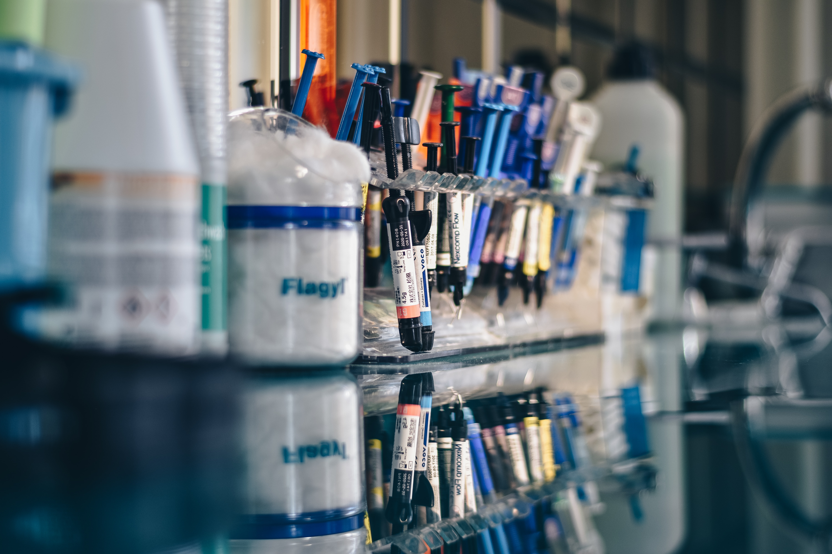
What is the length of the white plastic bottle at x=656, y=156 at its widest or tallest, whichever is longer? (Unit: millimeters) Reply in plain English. Maybe 240 mm.
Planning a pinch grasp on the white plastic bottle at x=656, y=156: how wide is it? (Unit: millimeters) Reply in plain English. It measures about 79 mm.
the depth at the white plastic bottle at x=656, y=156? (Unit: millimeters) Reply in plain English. Somewhere near 1196 mm.
